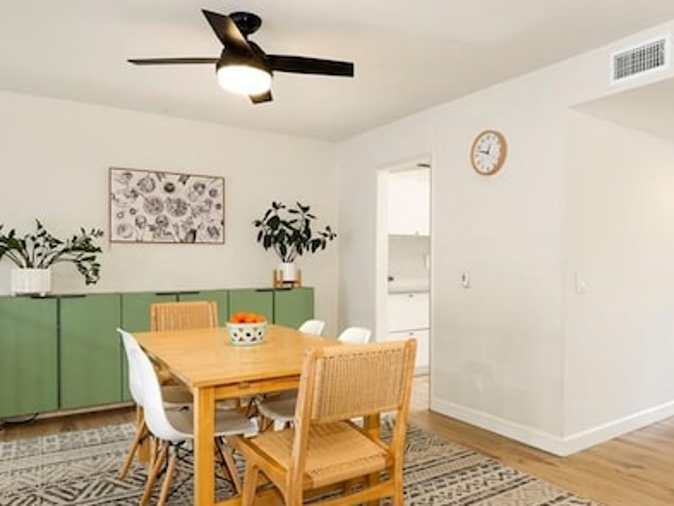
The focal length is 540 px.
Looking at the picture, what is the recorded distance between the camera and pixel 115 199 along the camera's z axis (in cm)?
493

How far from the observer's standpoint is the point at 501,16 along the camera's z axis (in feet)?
9.12

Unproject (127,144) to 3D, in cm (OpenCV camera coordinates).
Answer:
(-174, -91, 499)

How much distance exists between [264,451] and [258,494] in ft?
1.23

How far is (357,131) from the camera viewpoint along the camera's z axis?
211 inches

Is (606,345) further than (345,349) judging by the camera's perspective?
Yes

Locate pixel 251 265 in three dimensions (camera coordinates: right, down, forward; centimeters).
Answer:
(-81, 12, 549)

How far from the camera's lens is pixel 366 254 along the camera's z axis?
539cm

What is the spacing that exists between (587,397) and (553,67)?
218cm

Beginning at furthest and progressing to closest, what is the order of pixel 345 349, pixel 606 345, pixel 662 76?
pixel 606 345 > pixel 662 76 > pixel 345 349

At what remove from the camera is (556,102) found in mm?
3360

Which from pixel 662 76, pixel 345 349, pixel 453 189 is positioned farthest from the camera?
pixel 453 189

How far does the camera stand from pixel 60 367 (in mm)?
4370

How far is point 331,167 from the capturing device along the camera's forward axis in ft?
19.4

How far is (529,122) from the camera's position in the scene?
3.56 m

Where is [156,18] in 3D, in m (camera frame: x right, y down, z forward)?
(-0.92, -1.22, 3.06)

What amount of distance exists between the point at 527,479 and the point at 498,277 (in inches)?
56.0

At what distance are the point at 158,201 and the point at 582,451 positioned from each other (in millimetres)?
3999

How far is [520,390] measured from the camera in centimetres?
358

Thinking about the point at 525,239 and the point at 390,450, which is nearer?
the point at 390,450

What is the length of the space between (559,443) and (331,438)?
1.79 metres

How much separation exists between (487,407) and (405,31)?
2.61 m

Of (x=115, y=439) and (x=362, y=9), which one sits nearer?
(x=362, y=9)
